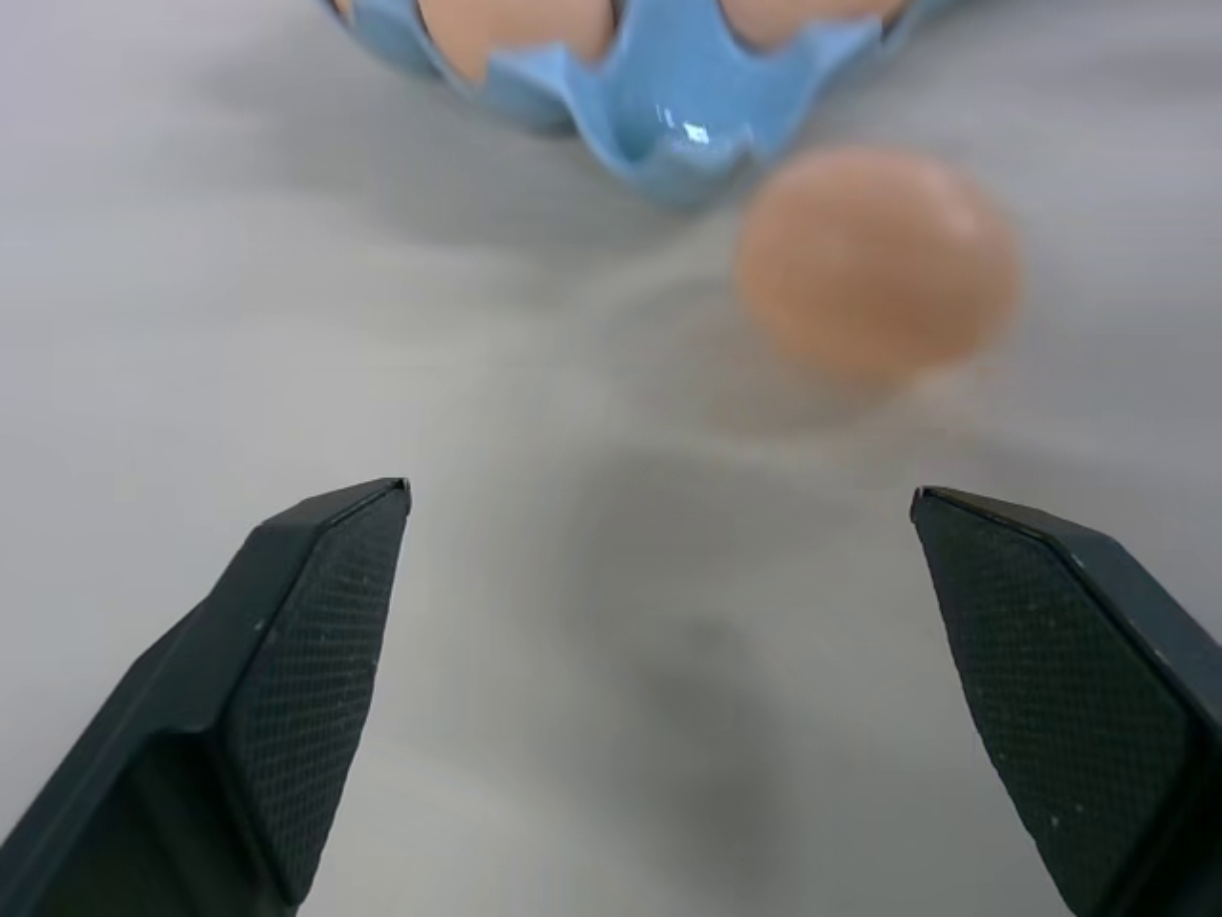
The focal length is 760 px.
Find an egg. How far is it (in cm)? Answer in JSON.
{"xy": [468, 29], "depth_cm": 16.1}
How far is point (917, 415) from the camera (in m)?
0.141
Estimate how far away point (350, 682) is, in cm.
7.9
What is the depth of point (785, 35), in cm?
17.0
